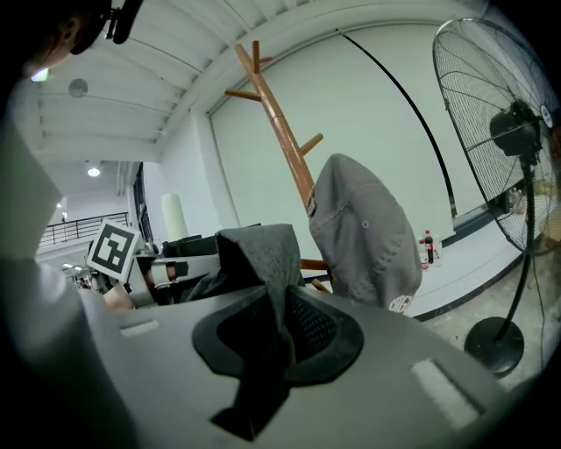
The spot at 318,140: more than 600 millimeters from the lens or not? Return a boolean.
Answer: False
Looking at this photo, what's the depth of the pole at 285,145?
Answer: About 233 millimeters.
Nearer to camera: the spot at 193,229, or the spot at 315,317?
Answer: The spot at 315,317.
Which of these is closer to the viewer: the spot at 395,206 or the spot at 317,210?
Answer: The spot at 395,206.
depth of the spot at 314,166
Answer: About 907 millimeters.
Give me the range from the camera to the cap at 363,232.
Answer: About 114 millimeters.
